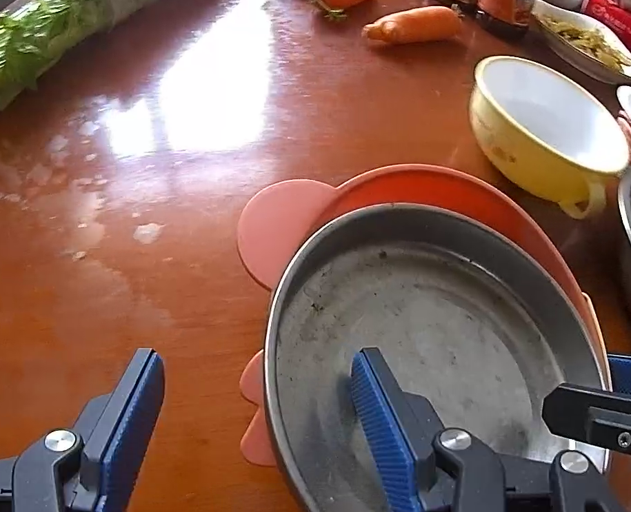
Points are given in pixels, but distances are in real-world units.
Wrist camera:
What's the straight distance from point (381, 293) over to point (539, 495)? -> Roughly 3.8 in
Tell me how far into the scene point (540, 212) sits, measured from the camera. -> Roughly 9.3 in
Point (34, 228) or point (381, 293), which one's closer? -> Point (381, 293)
